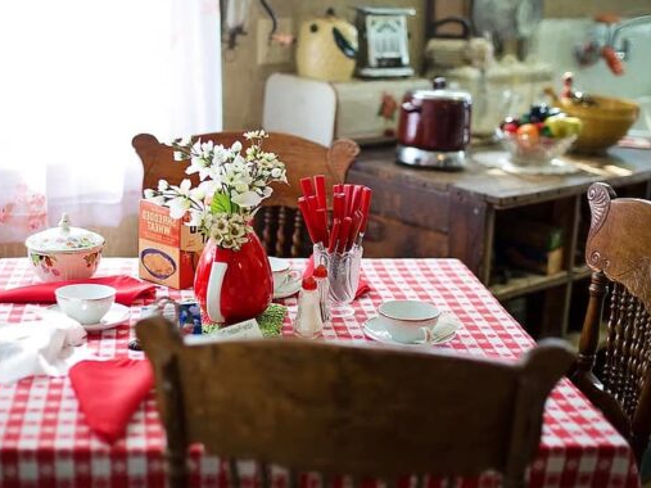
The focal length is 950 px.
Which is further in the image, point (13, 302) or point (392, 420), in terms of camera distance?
point (13, 302)

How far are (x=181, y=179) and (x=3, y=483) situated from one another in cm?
105

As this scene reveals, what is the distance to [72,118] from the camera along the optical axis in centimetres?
230

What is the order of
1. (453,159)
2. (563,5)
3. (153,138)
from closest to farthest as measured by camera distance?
(153,138) → (453,159) → (563,5)

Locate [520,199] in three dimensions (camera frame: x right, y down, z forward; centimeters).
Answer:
(48, -11, 236)

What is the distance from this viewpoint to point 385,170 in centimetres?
258

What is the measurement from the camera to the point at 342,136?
105 inches

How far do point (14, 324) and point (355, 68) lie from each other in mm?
1523

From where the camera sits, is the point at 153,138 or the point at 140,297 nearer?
the point at 140,297

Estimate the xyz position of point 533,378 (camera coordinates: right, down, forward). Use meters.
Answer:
(0.22, 0.14, 1.01)

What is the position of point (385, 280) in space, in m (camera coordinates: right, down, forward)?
(0.12, 0.07, 1.90)

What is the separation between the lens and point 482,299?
179 cm

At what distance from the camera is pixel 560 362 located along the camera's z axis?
1.01 meters

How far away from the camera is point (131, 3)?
90.9 inches

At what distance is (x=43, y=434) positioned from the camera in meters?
1.22

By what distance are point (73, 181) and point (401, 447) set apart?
152 centimetres

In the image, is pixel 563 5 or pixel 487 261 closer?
pixel 487 261

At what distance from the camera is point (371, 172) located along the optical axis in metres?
2.61

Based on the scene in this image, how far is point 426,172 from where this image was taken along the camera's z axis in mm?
2553

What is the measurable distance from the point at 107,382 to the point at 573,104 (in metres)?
2.00

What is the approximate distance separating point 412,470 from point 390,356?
151mm

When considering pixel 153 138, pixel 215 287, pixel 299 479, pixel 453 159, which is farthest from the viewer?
pixel 453 159

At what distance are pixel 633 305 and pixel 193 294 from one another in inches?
32.0
